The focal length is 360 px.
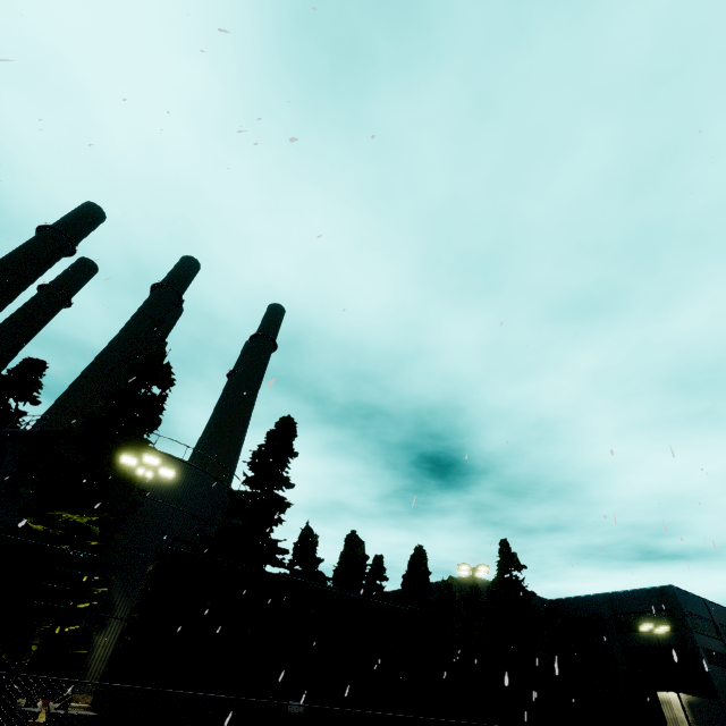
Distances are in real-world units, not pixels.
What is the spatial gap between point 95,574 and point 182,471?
713cm

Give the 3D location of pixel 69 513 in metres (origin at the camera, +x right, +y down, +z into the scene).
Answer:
(-14.36, 7.36, 17.78)

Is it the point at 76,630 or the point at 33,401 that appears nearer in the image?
the point at 76,630

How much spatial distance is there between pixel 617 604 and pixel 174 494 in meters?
54.4

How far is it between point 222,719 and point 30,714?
408cm

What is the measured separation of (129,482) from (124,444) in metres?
2.37

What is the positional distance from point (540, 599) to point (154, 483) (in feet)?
179

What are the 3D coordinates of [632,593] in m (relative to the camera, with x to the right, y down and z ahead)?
(33.58, 28.78, 45.25)

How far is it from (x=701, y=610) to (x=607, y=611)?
1010cm

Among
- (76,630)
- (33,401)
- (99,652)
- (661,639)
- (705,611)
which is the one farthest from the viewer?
(705,611)

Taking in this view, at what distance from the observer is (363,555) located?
41.8 m

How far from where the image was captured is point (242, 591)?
35.4ft

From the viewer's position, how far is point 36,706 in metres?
7.92

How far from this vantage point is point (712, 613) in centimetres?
4459

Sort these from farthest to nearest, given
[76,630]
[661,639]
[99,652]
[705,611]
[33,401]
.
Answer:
[705,611] → [661,639] → [33,401] → [99,652] → [76,630]

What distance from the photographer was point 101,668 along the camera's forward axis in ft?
61.1

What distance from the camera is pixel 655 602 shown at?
43094 millimetres

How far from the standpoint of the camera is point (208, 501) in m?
26.5

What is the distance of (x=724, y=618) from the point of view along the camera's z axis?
151 ft

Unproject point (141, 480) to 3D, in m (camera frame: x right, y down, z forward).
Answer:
(-10.65, 5.64, 17.44)

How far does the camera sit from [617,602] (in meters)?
46.1

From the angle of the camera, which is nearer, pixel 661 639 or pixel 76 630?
pixel 76 630
